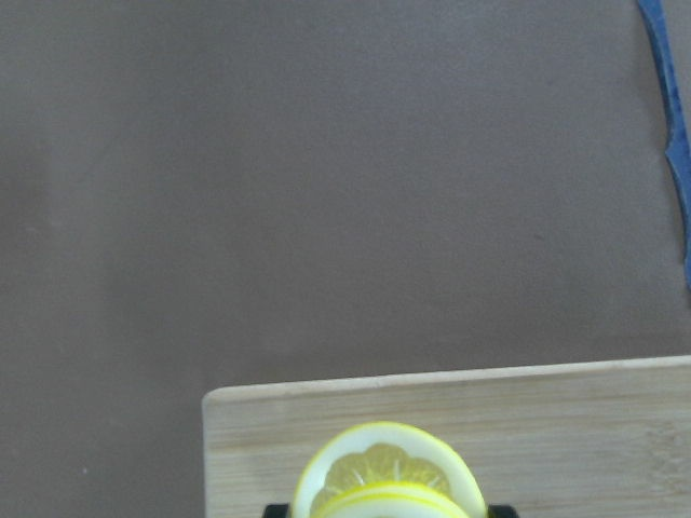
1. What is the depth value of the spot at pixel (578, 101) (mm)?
201 millimeters
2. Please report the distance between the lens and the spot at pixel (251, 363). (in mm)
200 millimeters
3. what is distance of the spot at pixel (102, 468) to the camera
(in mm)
200 millimeters
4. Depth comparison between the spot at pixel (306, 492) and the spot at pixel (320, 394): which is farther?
the spot at pixel (320, 394)
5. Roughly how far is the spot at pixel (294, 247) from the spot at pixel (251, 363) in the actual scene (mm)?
50 millimeters
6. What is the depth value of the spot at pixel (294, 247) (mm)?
205 millimeters
